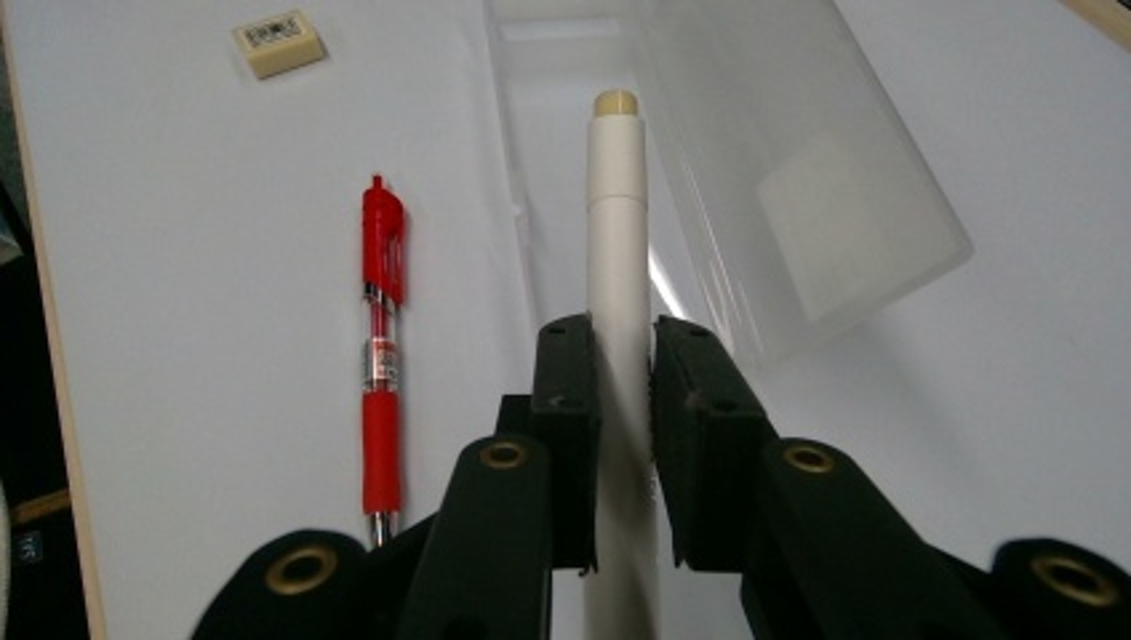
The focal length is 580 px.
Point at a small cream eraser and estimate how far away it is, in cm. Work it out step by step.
Position in the image: (281, 44)
Endpoints: (244, 55), (312, 32)
Size in the image = sqrt((312 - 244)**2 + (55 - 32)**2) = 72 px
Physical size ~ 3.1 cm
Distance = focal length * physical size / size in the image = 580 * 3.1 / 72 = 25.0 cm
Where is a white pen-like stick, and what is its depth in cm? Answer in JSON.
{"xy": [622, 609], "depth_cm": 8.3}
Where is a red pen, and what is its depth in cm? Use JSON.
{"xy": [382, 209], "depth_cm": 22.5}
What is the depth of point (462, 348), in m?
0.211
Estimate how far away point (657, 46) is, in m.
0.289
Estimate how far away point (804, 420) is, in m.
0.205
